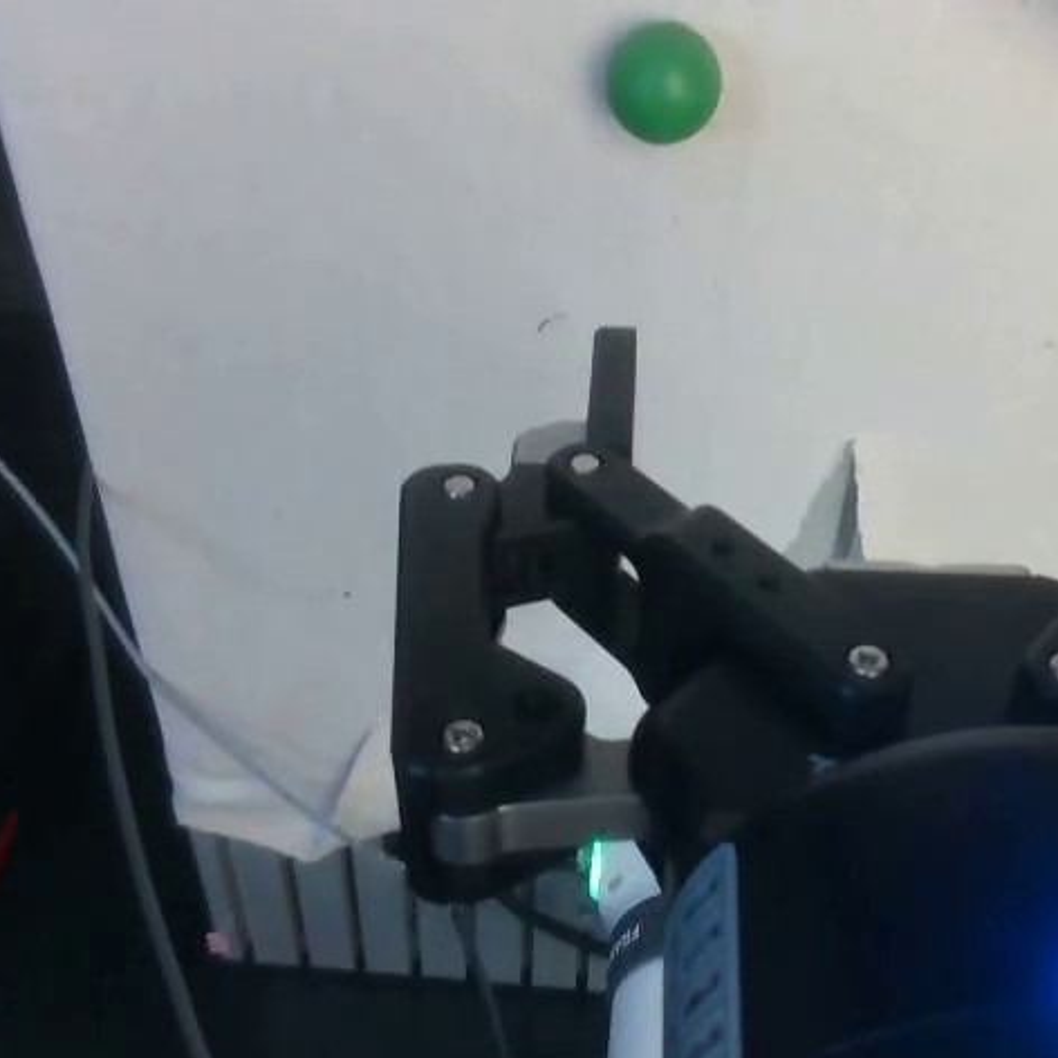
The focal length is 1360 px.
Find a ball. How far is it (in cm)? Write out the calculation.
Pixel: (662, 81)
Endpoints: (619, 123), (704, 38)
Size in the image = sqrt((704 - 619)^2 + (123 - 38)^2) = 120 px
True size: about 4.3 cm
Depth = focal length * true size / size in the image = 1360 * 4.3 / 120 = 48.7 cm
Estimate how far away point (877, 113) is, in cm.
54.1
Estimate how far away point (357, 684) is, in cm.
78.2
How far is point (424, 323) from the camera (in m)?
0.617
